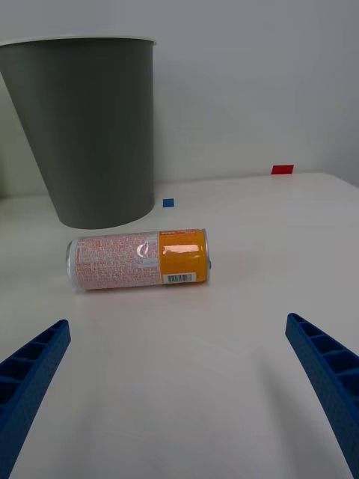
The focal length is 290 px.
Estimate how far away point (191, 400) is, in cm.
19.0
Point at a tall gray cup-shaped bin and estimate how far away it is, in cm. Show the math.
Location: (90, 127)
Edges: (76, 38), (77, 227)
Size in the image = √((77 - 76)² + (227 - 38)²) = 189 px
True size ≈ 23.3 cm
Distance = focal length × true size / size in the image = 290 × 23.3 / 189 = 35.8 cm
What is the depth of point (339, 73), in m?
0.519
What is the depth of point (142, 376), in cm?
20.8
